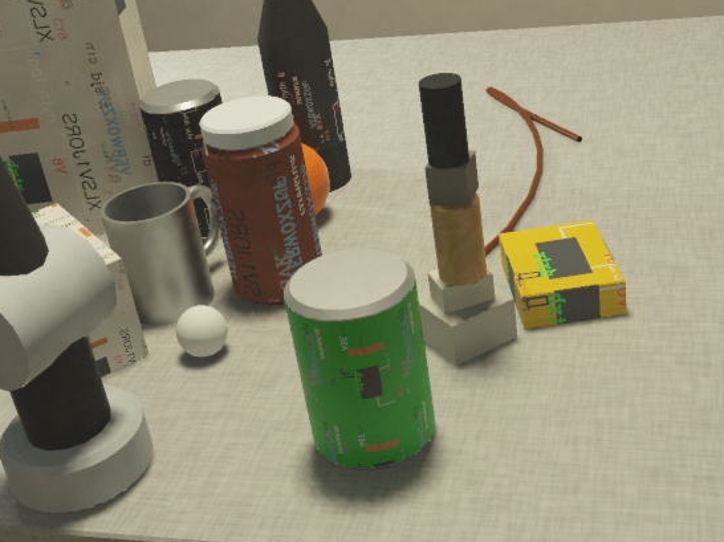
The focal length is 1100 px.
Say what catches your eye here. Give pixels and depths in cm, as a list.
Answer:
- can [361,357]: 59.3 cm
- bottle [299,51]: 90.6 cm
- mug [162,248]: 78.4 cm
- jar [260,194]: 76.4 cm

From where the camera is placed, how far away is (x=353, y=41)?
1.332 metres

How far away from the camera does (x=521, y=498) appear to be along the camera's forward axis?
59.8cm

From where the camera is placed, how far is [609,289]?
28.64 inches

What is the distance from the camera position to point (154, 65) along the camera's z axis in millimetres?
1366

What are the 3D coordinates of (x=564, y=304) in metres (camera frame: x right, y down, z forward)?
(0.134, 0.022, 0.731)

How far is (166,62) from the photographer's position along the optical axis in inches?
53.86

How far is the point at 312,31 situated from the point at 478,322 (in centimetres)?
32.5

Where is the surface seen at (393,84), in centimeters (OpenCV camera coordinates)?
(3.4, -20.1, 118.5)

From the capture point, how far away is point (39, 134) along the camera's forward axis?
36.20 inches

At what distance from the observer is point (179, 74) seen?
131.9 cm

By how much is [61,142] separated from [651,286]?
0.494 m

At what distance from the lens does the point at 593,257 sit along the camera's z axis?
29.76 inches

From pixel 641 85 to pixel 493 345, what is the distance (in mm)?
463

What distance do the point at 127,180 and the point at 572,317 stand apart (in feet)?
1.341
